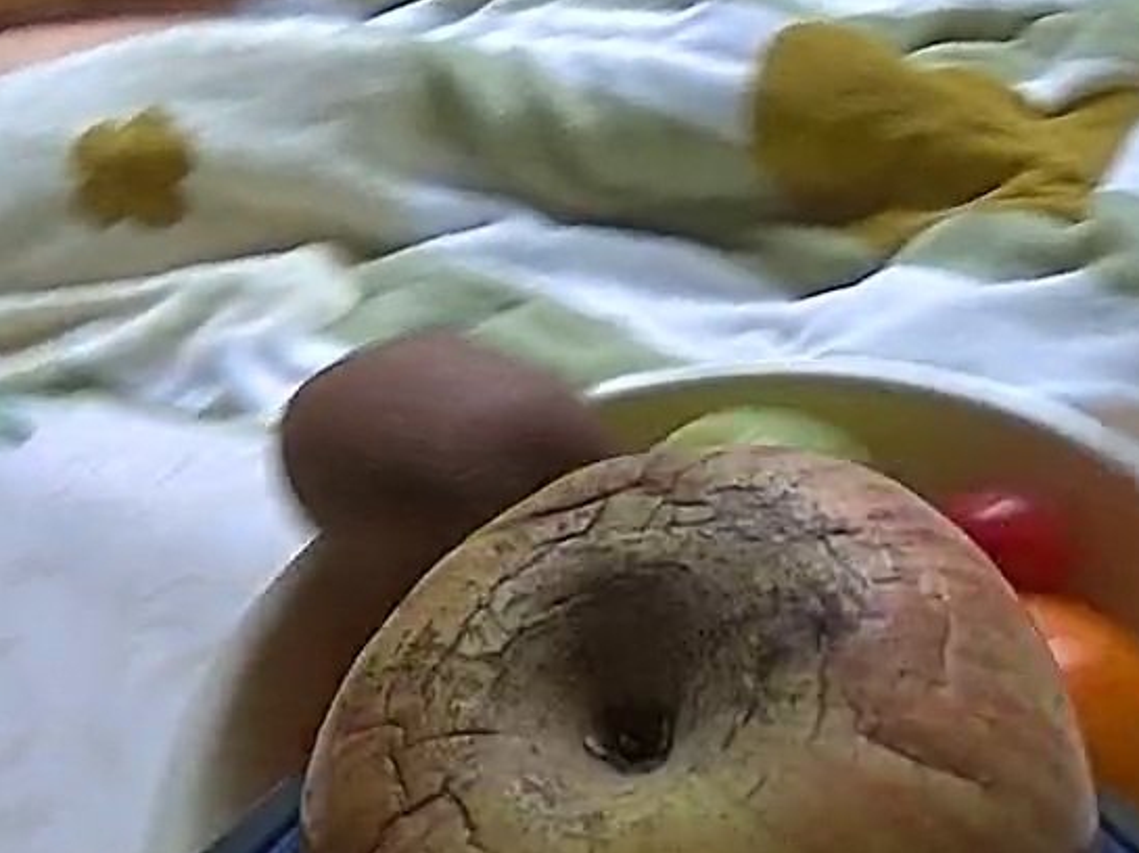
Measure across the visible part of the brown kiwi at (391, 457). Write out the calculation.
True size ≈ 4.5 cm
Opposite edges: (305, 511), (536, 368)
Size in the image = √((536 - 305)² + (511 - 368)²) = 272 px
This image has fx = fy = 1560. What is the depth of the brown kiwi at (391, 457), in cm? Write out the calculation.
Distance from the camera = focal length × true size / size in the image = 1560 × 4.5 / 272 = 25.8 cm
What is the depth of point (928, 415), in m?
0.287
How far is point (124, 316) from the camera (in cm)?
66.1
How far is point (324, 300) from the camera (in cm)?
65.7
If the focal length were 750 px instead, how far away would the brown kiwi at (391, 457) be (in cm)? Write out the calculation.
Distance from the camera = focal length × true size / size in the image = 750 × 4.5 / 272 = 12.4 cm
